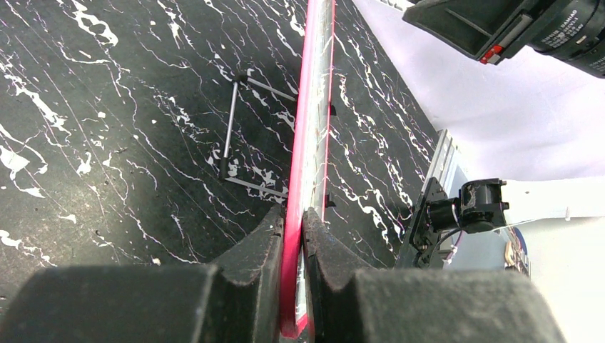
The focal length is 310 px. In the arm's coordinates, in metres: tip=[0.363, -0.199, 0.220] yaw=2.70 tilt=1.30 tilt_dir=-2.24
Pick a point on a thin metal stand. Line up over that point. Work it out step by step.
Thin metal stand: at (232, 111)
Where the gripper would land: (160, 247)
Error right in the image ~ 0.056 m
Error up in the image ~ 0.165 m
Image right, in the arm's axes = (cos(yaw), sin(yaw)) = (cos(2.70), sin(2.70)) = (-0.904, 0.427)
Image up, in the arm's axes = (-sin(yaw), cos(yaw)) = (-0.427, -0.904)
Move = error right * image right + error up * image up = 0.056 * (-0.904, 0.427) + 0.165 * (-0.427, -0.904) = (-0.121, -0.125) m
Target = tip + move = (0.363, -0.199) + (-0.121, -0.125) = (0.242, -0.324) m
Distance to move = sqrt((-0.121)**2 + (-0.125)**2) = 0.174 m
Lined up before moving (within 0.02 m)? 0.174 >= 0.02, so no
